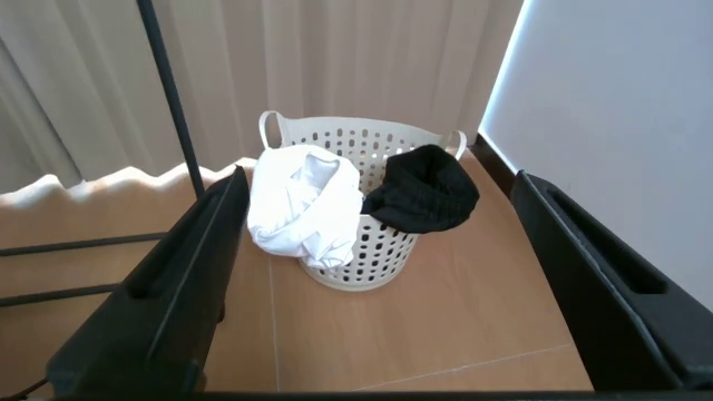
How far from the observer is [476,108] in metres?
1.324

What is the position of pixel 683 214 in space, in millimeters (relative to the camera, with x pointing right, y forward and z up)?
(676, 736, -28)

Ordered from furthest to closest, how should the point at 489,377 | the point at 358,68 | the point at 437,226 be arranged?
the point at 358,68
the point at 489,377
the point at 437,226

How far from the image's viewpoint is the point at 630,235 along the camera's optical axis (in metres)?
0.855

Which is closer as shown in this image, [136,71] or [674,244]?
[674,244]

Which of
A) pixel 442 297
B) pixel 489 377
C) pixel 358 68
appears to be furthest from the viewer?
pixel 358 68

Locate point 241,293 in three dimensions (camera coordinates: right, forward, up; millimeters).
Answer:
(-287, 930, -237)

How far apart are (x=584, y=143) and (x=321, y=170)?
0.709 metres

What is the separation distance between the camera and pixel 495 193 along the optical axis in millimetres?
1281

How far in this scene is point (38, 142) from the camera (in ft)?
3.371

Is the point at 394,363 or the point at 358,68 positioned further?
the point at 358,68

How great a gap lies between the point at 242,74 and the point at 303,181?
1.662 ft

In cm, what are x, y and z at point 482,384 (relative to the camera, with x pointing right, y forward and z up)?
(28.5, 79.3, -40.4)

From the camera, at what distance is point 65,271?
3.113 ft

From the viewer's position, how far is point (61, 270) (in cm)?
95.1

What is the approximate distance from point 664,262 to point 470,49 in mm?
785

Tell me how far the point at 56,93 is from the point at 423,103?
3.566ft

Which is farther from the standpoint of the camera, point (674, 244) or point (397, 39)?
point (397, 39)

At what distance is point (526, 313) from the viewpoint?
936mm

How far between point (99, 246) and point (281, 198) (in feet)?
2.115

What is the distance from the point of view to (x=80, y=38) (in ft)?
3.008

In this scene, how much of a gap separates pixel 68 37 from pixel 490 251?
4.201 feet

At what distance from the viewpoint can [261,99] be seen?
44.33 inches
